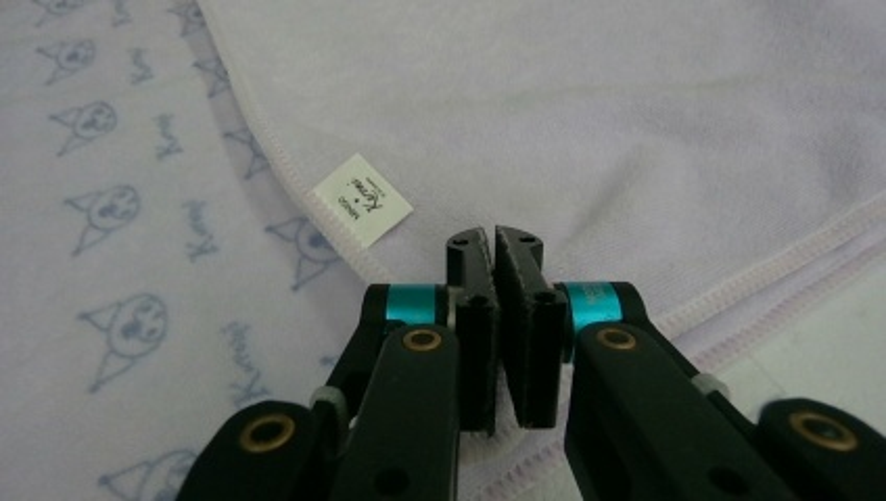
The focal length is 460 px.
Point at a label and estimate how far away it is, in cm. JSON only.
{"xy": [360, 199], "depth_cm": 15.9}
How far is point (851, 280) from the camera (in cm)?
13.7
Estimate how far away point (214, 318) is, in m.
0.141
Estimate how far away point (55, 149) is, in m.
0.184
